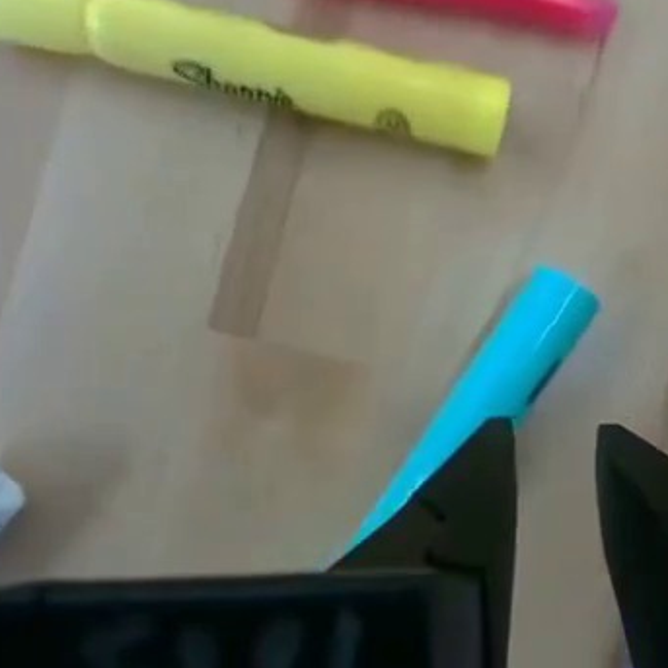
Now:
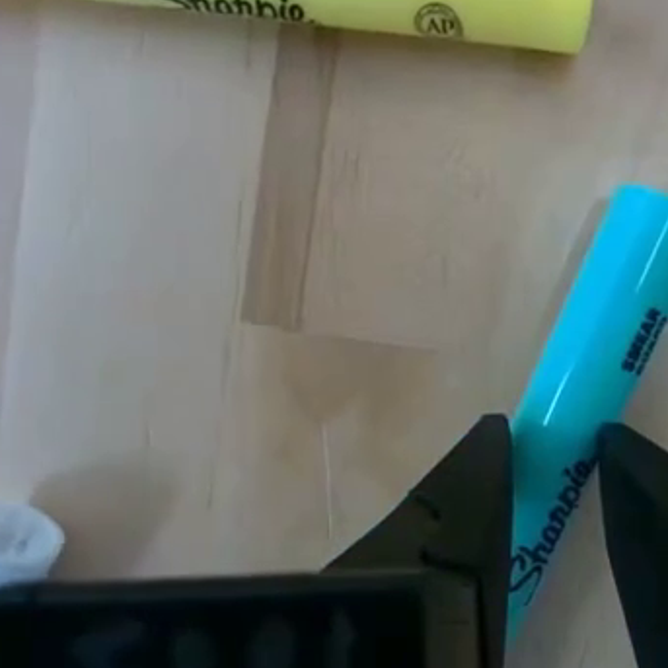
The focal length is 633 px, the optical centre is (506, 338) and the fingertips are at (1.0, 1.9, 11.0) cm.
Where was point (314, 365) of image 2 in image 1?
[264, 368]
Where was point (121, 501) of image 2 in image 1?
[77, 467]
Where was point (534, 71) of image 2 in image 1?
[461, 166]
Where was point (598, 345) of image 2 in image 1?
[509, 382]
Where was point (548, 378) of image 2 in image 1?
[465, 404]
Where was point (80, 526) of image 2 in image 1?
[39, 486]
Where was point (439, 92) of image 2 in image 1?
[387, 174]
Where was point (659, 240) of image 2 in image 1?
[561, 309]
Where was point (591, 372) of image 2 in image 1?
[502, 402]
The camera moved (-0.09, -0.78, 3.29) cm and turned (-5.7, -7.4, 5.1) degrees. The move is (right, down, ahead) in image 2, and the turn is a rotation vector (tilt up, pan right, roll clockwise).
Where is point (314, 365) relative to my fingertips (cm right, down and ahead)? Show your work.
Match in image 1: (264, 368)
Lens distortion: small
Without the rotation = (264, 368) rotated by (5.7, 7.4, -5.1) degrees = (355, 322)
Disparity in y = 322 - 365 = -43 px
Pixels from centre = 322 - 338 = -16 px
Depth = (focal length * move down - pixels from centre * move ahead) / disparity = (633 * (-0.78) - (-16) * 3.29) / (-43) = (-493.74 - (-52.64)) / (-43) = -441.1 / (-43) = 10.3 cm
Right of the camera = (x - centre x) * depth / focal length = (314 - 506) * 10.3 / 633 = -3.1 cm
Down from the camera = (y - centre y) * depth / focal length = (365 - 338) * 10.3 / 633 = 0.4 cm
Offset = (right, down, depth) - fingertips = (-3.1, 0.4, 10.3) - (1.0, 1.9, 11.0) = (-4.1, -1.5, -0.7) cm
Between the fingers? maybe
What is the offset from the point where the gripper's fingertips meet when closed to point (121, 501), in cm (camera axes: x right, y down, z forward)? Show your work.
Match in image 1: (77, 467)
Lens distortion: small
Without the rotation = (77, 467) rotated by (5.7, 7.4, -5.1) degrees = (202, 426)
Disparity in x = 202 - 121 = 81 px
Pixels from centre = 202 - 506 = -304 px
Depth = (focal length * move right - pixels from centre * move ahead) / disparity = (633 * (-0.09) - (-304) * 3.29) / 81 = (-56.97 - (-1000.16)) / 81 = 943.19 / 81 = 11.6 cm
Right of the camera = (x - centre x) * depth / focal length = (121 - 506) * 11.6 / 633 = -7.1 cm
Down from the camera = (y - centre y) * depth / focal length = (501 - 338) * 11.6 / 633 = 3.0 cm
Offset = (right, down, depth) - fingertips = (-7.1, 3.0, 11.6) - (1.0, 1.9, 11.0) = (-8.1, 1.1, 0.6) cm
Between the fingers? no
